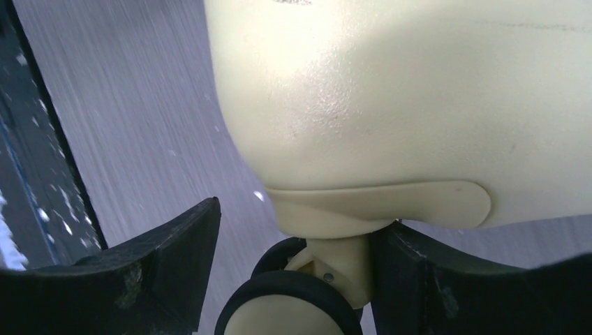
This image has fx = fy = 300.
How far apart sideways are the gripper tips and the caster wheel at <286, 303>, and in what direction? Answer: 1 mm to the right
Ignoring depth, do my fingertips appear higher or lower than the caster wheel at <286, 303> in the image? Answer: higher
